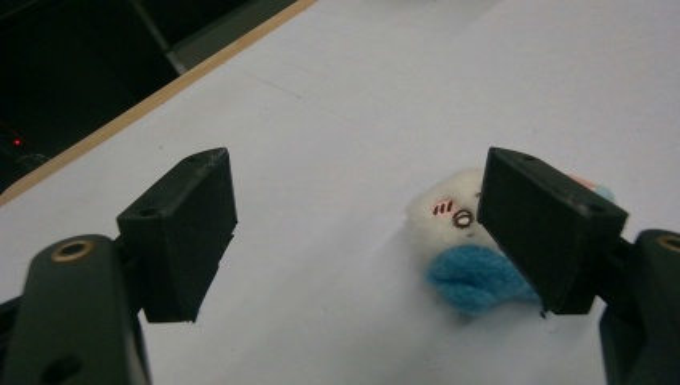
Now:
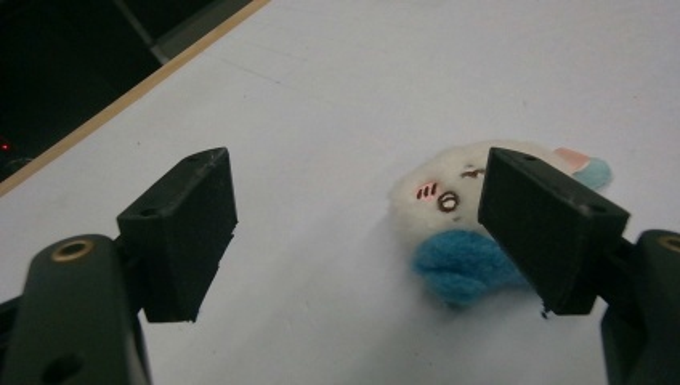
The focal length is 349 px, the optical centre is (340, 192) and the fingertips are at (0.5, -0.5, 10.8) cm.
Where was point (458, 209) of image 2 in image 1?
[472, 225]
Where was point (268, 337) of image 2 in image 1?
[281, 339]
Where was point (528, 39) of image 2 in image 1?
[540, 70]
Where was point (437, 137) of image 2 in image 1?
[451, 157]
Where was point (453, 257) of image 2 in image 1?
[466, 270]
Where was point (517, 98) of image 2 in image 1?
[527, 126]
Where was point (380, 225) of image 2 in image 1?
[396, 237]
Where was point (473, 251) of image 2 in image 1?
[485, 265]
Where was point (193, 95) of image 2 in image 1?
[215, 104]
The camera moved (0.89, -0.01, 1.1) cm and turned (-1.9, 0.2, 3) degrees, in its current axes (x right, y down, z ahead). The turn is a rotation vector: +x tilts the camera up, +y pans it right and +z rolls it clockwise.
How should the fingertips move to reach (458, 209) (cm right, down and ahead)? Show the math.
Same point in image 1: (472, 225)
Lens distortion: small
Without the rotation = (472, 225) rotated by (1.9, -0.2, -3) degrees = (472, 206)
Disparity in x = 472 - 458 = 14 px
Pixels from centre = 472 - 340 = 132 px
Depth = (focal length * move right - pixels from centre * move ahead) / disparity = (349 * 0.89 - 132 * 1.1) / 14 = (310.61 - 145.2) / 14 = 165.41 / 14 = 11.8 cm
Right of the camera = (x - centre x) * depth / focal length = (458 - 340) * 11.8 / 349 = 4.0 cm
Down from the camera = (y - centre y) * depth / focal length = (209 - 192) * 11.8 / 349 = 0.6 cm
From the fingertips = (right, down, depth) - fingertips = (4.0, 0.6, 11.8) - (0.5, -0.5, 10.8) = (3.5, 1.1, 1.0) cm
Would closing now pinch that exact spot? maybe
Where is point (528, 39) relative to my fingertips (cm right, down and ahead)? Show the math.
Same point in image 1: (540, 70)
Lens distortion: small
Without the rotation = (540, 70) rotated by (1.9, -0.2, -3) degrees = (534, 47)
Disparity in y = 47 - 39 = 8 px, too small to triangulate
Depth by eye ≈ 20.6 cm
Right of the camera ≈ 11.2 cm
Down from the camera ≈ -9.2 cm
From the fingertips = (right, down, depth) - fingertips = (11.2, -9.2, 20.6) - (0.5, -0.5, 10.8) = (10.7, -8.7, 9.8) cm
Would closing now pinch that exact spot? no
